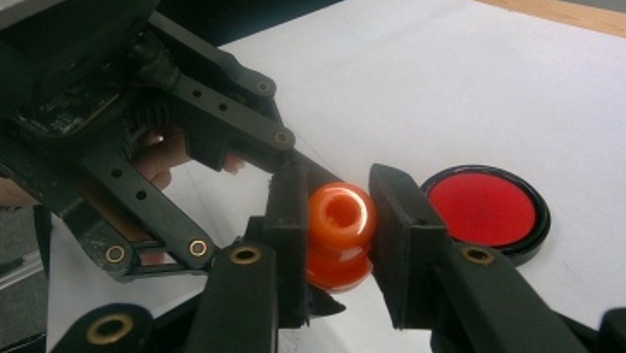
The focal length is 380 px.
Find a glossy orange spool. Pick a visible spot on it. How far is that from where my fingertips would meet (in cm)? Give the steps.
Where the fingertips would meet: at (335, 197), depth ≈ 11.2 cm
Glossy orange spool: at (343, 214), depth ≈ 9.3 cm
Forward = object depth - fingertip depth = 9.3 - 11.2 = -1.9 cm
Right of the fingertips ≈ 0.1 cm
Down from the fingertips ≈ 0.3 cm
Distance = √(forward² + right² + down²) = √((-1.9)² + 0.1² + 0.3²) = 1.9 cm
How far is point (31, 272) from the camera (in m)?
1.133
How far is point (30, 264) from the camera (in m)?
1.160
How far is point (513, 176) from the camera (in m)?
0.219
